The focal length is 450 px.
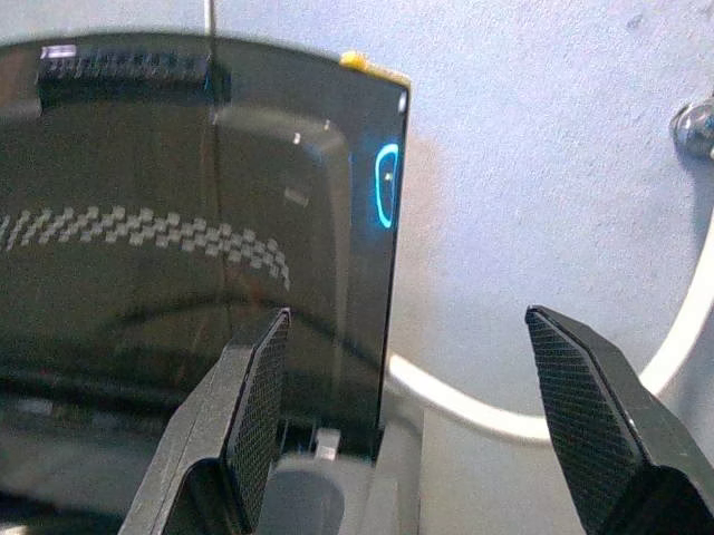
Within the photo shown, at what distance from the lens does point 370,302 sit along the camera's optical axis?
0.309 metres

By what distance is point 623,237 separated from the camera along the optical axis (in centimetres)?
41.9

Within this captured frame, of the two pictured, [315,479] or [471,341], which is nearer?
[315,479]

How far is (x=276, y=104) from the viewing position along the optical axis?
0.963ft

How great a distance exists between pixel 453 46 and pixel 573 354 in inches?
15.25

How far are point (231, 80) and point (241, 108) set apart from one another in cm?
1.9

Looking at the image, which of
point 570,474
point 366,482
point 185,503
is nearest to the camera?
point 185,503

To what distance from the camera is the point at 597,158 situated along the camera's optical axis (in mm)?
411

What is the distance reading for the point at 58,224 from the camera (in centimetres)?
34.9

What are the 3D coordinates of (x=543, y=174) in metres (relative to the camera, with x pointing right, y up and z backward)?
(0.175, 0.084, -0.421)

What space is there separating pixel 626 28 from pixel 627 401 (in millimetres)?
427

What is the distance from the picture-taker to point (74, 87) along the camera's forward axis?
318mm

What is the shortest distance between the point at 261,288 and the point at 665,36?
0.399 m

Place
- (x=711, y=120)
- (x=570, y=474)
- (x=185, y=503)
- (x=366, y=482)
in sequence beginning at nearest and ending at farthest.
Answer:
1. (x=185, y=503)
2. (x=570, y=474)
3. (x=366, y=482)
4. (x=711, y=120)

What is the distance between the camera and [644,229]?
414 mm

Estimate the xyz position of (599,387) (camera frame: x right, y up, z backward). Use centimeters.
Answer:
(4.4, -2.2, -8.1)

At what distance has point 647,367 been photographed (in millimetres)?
397

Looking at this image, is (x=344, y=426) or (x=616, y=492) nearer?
(x=616, y=492)

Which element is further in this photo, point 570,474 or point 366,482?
point 366,482

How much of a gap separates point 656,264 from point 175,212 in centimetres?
42.3

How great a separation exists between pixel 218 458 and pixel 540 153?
0.419 meters

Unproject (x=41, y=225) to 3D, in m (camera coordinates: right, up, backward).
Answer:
(-0.248, 0.030, -0.352)

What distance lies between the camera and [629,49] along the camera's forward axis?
1.276ft
